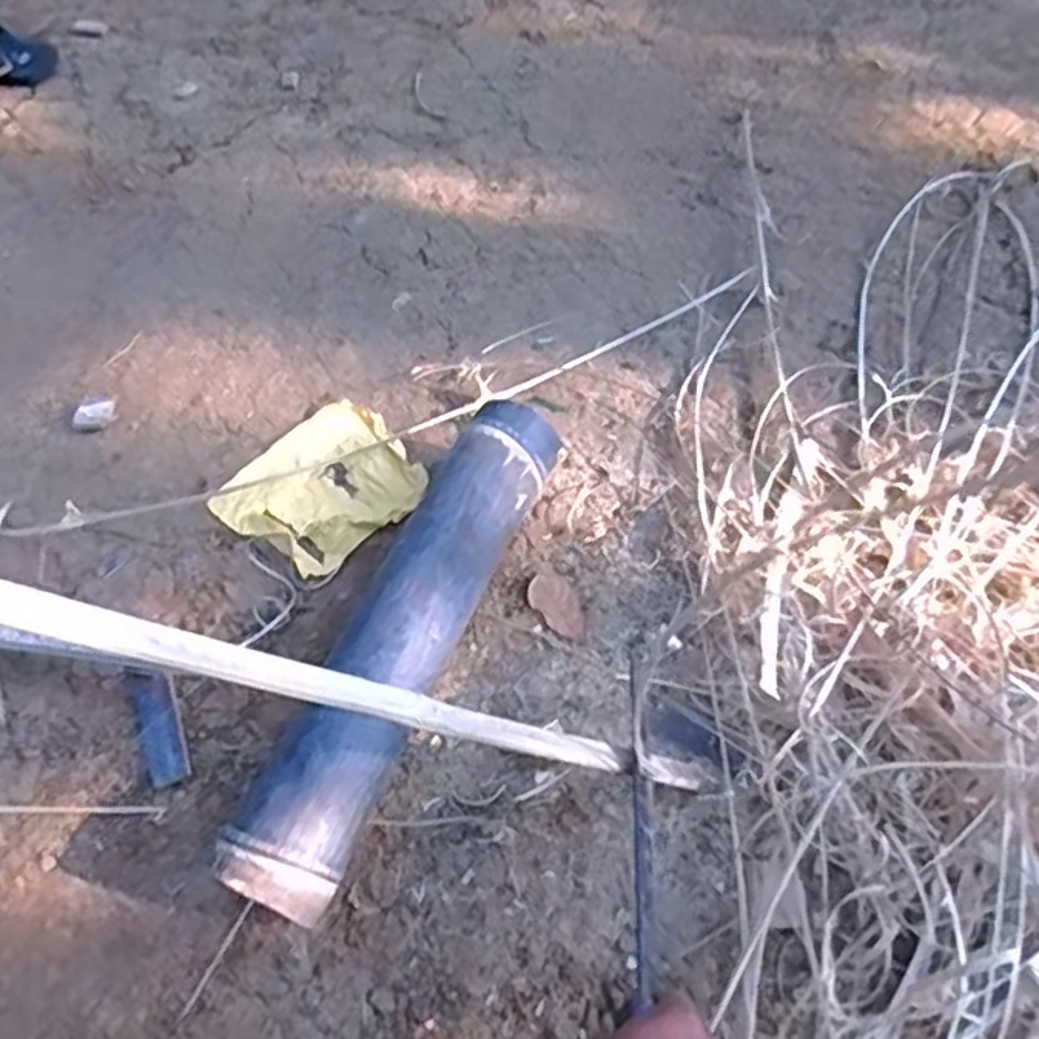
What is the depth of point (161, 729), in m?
0.75
